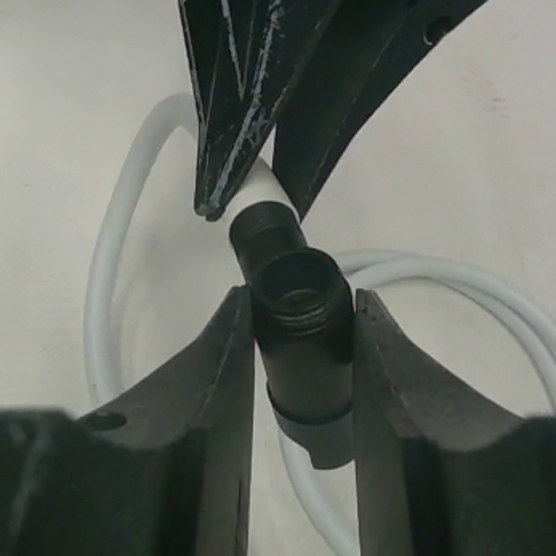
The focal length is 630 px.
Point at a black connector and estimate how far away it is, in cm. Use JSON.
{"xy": [302, 303], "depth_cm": 13.8}
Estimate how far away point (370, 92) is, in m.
0.183
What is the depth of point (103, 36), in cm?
47.4
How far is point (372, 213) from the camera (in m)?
0.472
